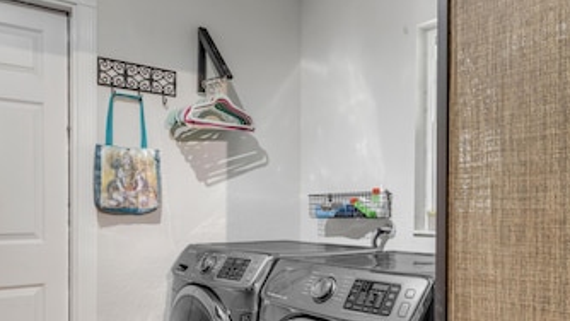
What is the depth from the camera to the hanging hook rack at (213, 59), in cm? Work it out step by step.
Opposite edges: (200, 25), (225, 81)
True size across the line of sight: about 30.5 cm
Apparent size = sqrt((225 - 200)^2 + (81 - 25)^2) = 61 px
Focal length: about 510 px
Distance from the camera = focal length * true size / apparent size = 510 * 30.5 / 61 = 255.0 cm
